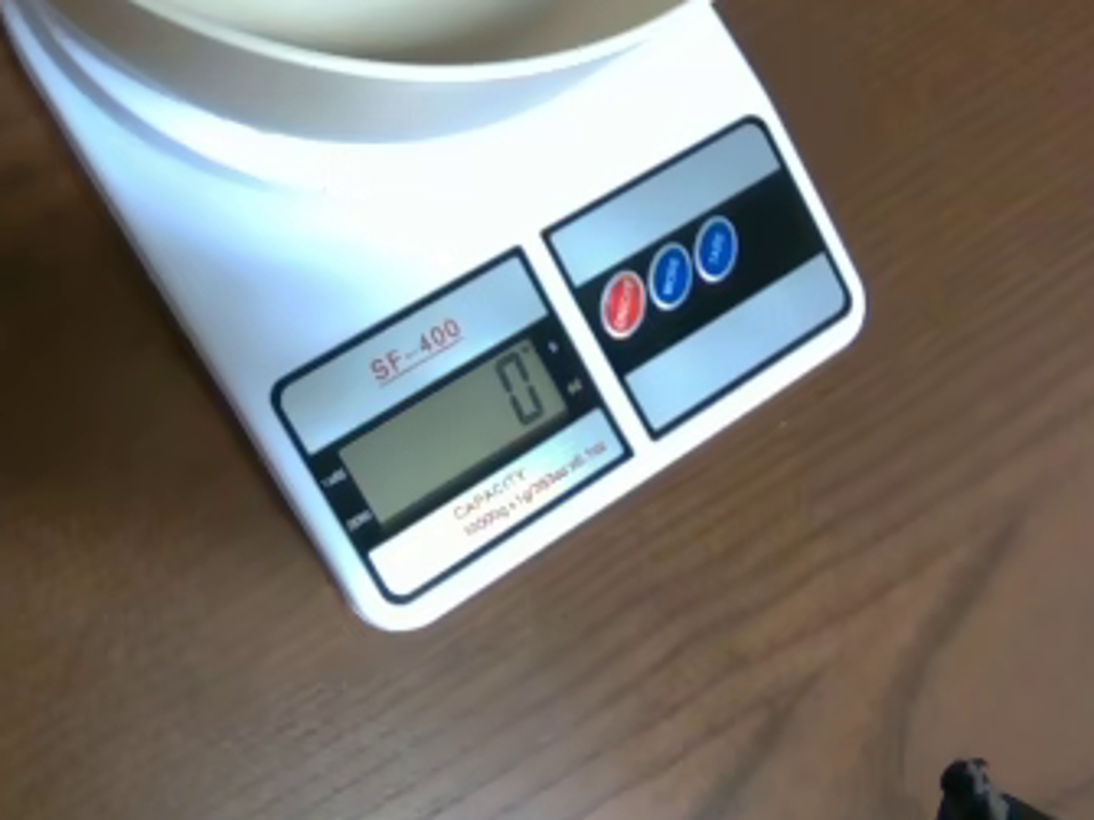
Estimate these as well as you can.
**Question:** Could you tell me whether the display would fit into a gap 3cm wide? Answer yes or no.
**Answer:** Yes

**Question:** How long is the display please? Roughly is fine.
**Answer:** 5cm or so.

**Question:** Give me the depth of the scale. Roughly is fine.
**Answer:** About 24cm from the camera.

